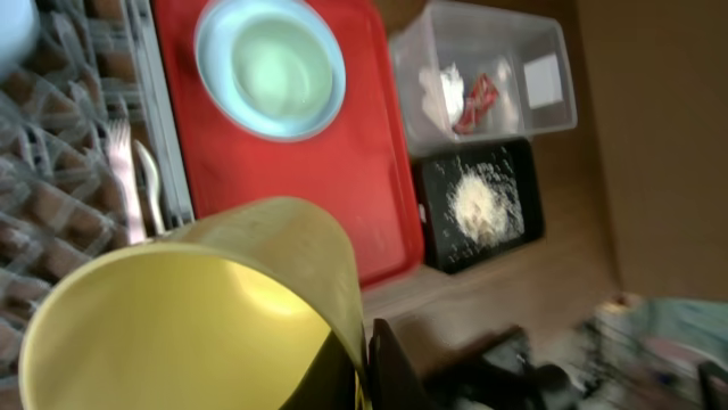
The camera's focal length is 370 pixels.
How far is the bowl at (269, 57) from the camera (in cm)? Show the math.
Physical size ≈ 17.5 cm
Edges: (199, 70), (344, 70)
Size in pixels = 344 − 199 = 145 px
Distance from the camera = focal length × physical size / size in pixels = 370 × 17.5 / 145 = 44.7 cm
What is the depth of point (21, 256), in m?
0.328
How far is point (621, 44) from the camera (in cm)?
75.5
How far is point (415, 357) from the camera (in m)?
0.545
